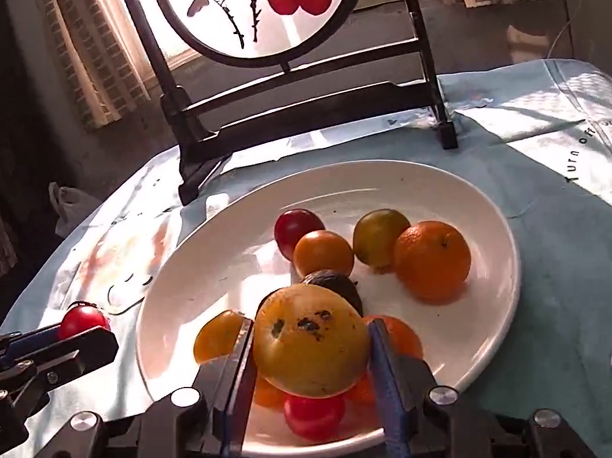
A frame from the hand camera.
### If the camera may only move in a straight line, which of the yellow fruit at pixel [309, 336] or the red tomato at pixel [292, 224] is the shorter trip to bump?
the yellow fruit

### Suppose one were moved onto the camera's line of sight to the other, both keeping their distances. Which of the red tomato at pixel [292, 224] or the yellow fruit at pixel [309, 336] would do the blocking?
the yellow fruit

